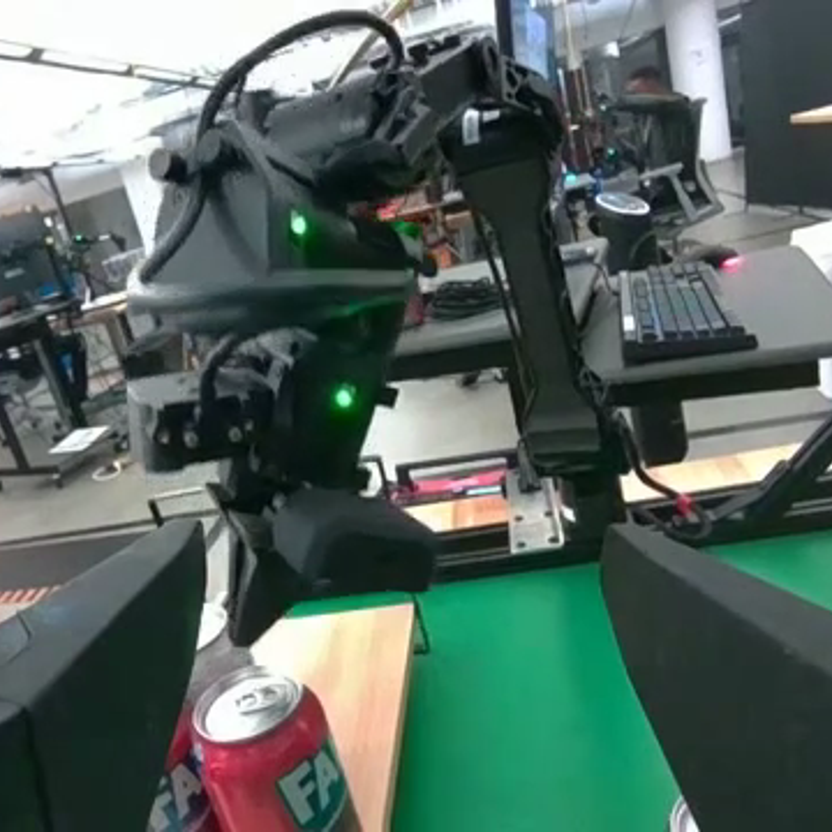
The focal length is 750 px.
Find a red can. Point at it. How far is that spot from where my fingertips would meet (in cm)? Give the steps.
Where the fingertips would meet: at (406, 553), depth: about 11.0 cm
Red can: at (266, 747), depth: about 32.9 cm
Ahead = object depth - fingertip depth = 32.9 - 11.0 = 21.9 cm
Right of the fingertips: about -4.1 cm
Down from the fingertips: about 12.4 cm
Total distance = sqrt(ahead^2 + right^2 + down^2) = sqrt(21.9^2 + (-4.1)^2 + 12.4^2) = 25.5 cm
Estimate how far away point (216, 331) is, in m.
0.286
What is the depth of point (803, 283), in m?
1.112
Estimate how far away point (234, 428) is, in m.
0.318
